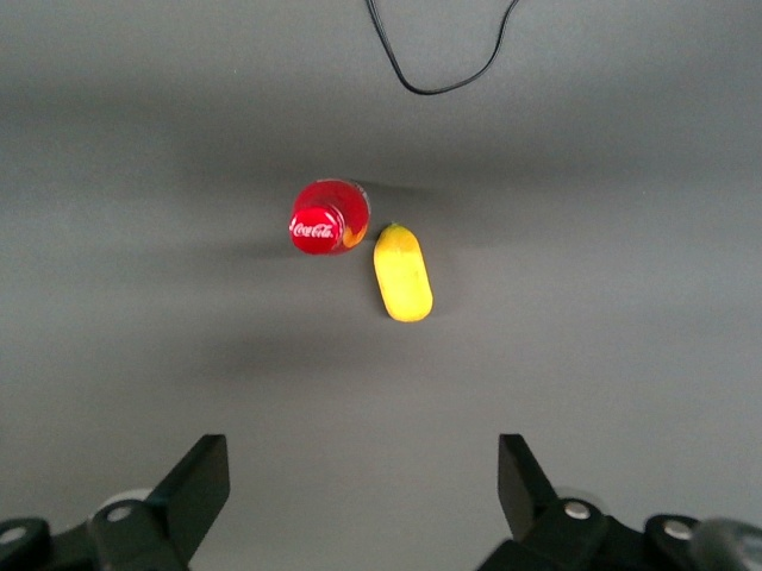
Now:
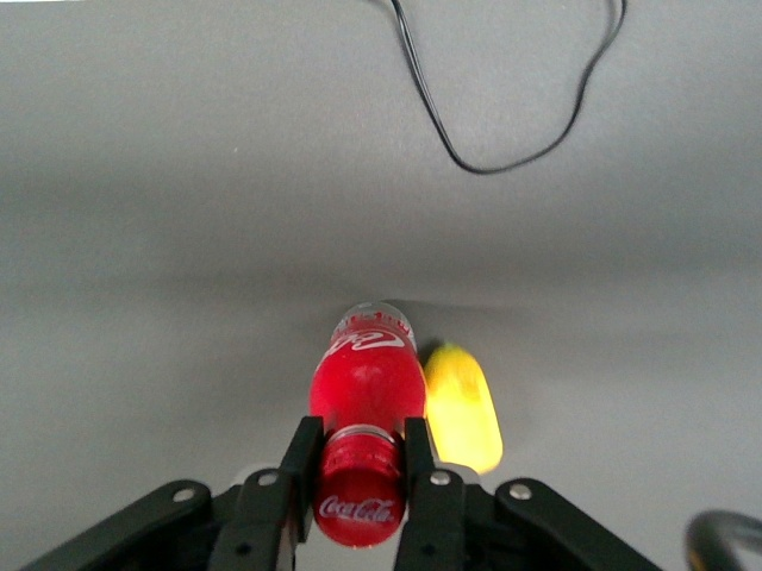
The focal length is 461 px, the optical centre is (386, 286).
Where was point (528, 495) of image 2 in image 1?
on the gripper
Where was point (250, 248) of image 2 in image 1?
[246, 149]
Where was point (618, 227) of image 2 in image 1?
[529, 139]
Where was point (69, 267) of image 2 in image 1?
[108, 161]
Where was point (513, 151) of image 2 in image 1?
[448, 77]
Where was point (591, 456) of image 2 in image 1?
[507, 320]
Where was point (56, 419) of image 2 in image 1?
[99, 281]
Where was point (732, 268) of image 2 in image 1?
[617, 174]
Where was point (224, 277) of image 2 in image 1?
[226, 172]
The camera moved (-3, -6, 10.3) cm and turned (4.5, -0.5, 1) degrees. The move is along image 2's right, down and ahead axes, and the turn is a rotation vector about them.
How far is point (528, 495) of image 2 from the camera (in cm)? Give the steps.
Match in image 1: it moves with the camera, so can't triangulate
Depth by eye ~ 10.0 cm
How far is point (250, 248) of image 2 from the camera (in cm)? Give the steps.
Match in image 1: (246, 149)
Lens distortion: small
With the camera's turn undone = (246, 149) rotated by (-4.5, 0.5, -1) degrees = (251, 190)
Disparity in y = 190 - 248 = -58 px
Pixels from centre = 190 - 286 = -96 px
Depth = (focal length * move down - pixels from centre * move ahead) / disparity = (461 * (-6) - (-96) * 10.3) / (-58) = (-2766 - (-988.8)) / (-58) = -1777.2 / (-58) = 30.6 cm
